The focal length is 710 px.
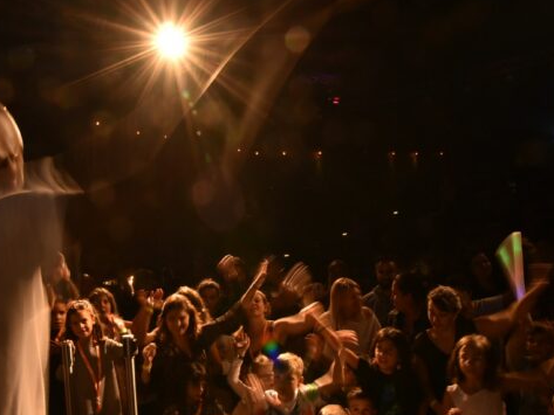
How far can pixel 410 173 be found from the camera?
16.6m

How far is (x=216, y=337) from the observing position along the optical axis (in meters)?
5.23

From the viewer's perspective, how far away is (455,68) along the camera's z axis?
46.5 ft

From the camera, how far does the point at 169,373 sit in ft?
16.9

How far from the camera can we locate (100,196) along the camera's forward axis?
3.56 feet

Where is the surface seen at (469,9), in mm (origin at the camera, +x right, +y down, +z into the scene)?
(2850, -2948, 10777)

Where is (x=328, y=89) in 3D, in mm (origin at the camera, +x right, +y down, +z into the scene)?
(1086, -2510, 15125)

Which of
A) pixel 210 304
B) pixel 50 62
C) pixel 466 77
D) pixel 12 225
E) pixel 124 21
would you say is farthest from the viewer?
pixel 466 77

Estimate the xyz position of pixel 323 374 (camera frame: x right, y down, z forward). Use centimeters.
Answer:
(33, 119, 505)

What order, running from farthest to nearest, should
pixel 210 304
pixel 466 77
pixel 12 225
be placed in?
pixel 466 77 → pixel 210 304 → pixel 12 225

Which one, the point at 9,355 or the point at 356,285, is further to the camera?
the point at 356,285

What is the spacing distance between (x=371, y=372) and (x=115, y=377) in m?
1.84

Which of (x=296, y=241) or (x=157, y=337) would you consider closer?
(x=157, y=337)

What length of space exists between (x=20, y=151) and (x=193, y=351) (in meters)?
4.14

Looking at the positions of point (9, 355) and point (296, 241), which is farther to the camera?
point (296, 241)

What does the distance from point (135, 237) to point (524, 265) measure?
9053mm

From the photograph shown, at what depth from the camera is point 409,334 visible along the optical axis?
17.6ft

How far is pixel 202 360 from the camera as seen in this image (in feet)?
16.9

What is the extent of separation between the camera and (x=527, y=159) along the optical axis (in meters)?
15.9

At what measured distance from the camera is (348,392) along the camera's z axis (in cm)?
471

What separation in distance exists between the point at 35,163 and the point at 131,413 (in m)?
1.05

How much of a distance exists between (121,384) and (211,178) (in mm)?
11317

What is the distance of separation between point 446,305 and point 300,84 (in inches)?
406
